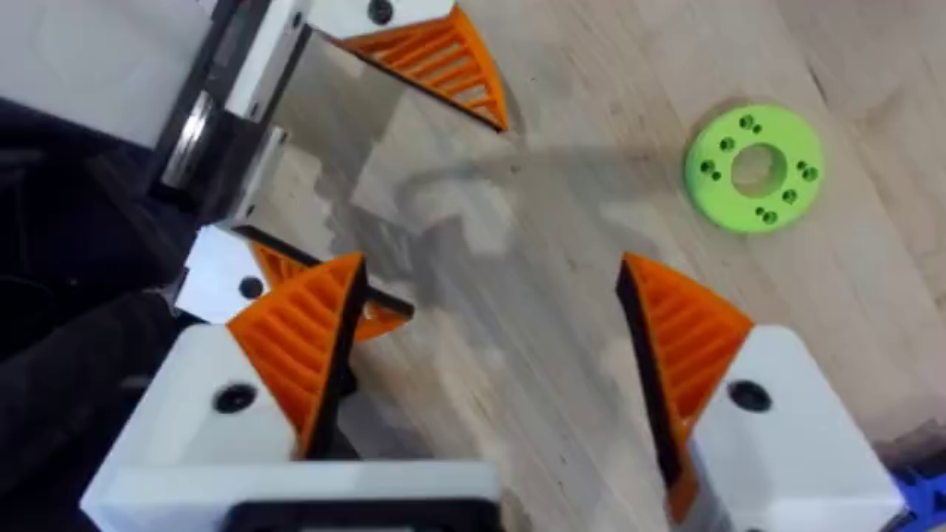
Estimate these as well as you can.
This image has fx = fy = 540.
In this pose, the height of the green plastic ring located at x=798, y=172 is 2.0 centimetres.
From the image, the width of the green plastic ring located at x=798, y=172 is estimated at 9.2 centimetres.
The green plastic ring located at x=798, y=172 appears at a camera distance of 37.2 centimetres.
